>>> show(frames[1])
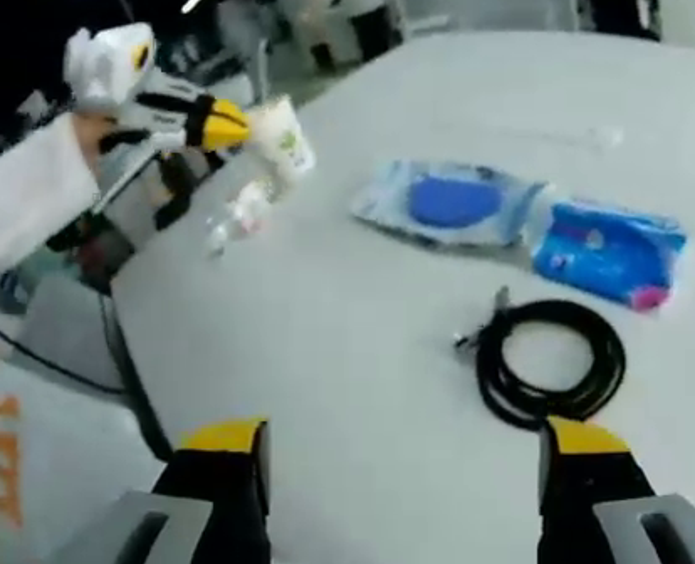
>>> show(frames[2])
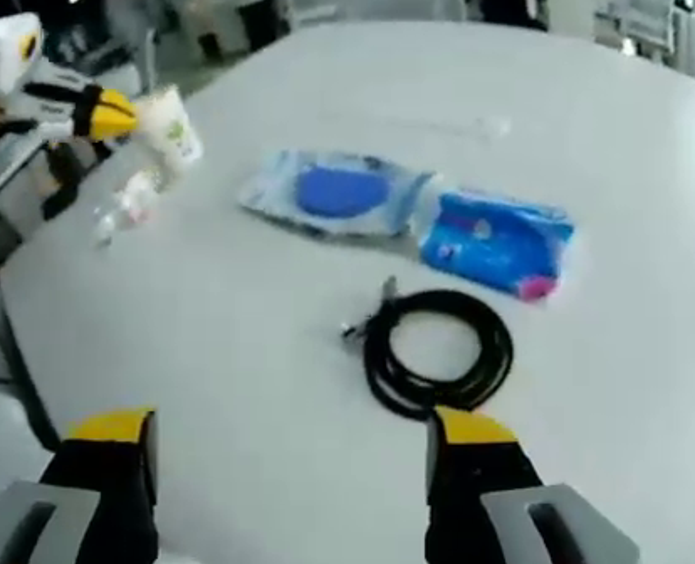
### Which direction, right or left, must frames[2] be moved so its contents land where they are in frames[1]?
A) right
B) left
A

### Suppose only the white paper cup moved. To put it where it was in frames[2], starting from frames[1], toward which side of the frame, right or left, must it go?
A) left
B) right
A

